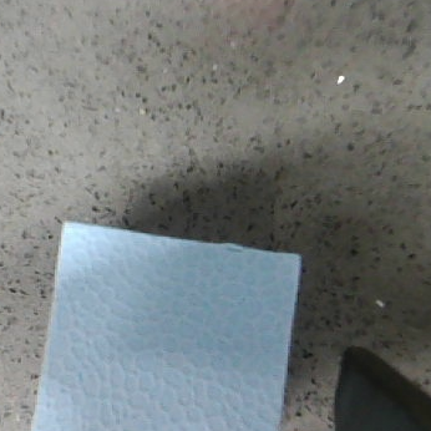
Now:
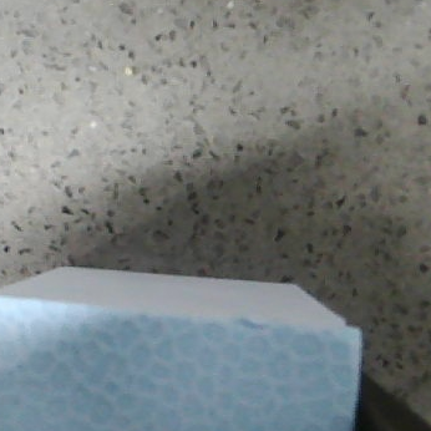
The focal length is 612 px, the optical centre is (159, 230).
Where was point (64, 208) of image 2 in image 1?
[93, 207]
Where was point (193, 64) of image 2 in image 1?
[188, 107]
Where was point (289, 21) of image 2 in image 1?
[256, 79]
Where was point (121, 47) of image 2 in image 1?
[137, 95]
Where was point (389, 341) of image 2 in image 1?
[330, 306]
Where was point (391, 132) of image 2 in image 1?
[329, 155]
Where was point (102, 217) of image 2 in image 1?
[121, 214]
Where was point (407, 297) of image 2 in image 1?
[343, 273]
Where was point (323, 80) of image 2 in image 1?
[280, 119]
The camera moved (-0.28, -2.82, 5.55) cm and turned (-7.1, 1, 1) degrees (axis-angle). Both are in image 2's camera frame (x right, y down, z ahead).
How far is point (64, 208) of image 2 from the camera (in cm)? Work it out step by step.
Same point in image 1: (93, 207)
Lens distortion: small
With the camera's turn undone = (93, 207) rotated by (7.1, -1, -1) degrees = (80, 131)
Parallax in y = 131 - 208 = -77 px
Pixels from centre = 131 - 230 = -99 px
Depth = (focal length · move down - pixels from centre · move ahead) / parallax = (612 · (-2.82) - (-99) · 5.55) / (-77) = (-1725.84 - (-549.45)) / (-77) = -1176.39 / (-77) = 15.3 cm
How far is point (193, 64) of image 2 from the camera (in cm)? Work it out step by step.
Same point in image 1: (188, 107)
Lens distortion: small
With the camera's turn undone = (188, 107) rotated by (7.1, -1, -1) degrees = (175, 25)
Parallax in y = 25 - 64 = -39 px
Pixels from centre = 25 - 230 = -205 px
Depth = (focal length · move down - pixels from centre · move ahead) / parallax = (612 · (-2.82) - (-205) · 5.55) / (-39) = (-1725.84 - (-1137.75)) / (-39) = -588.09 / (-39) = 15.1 cm
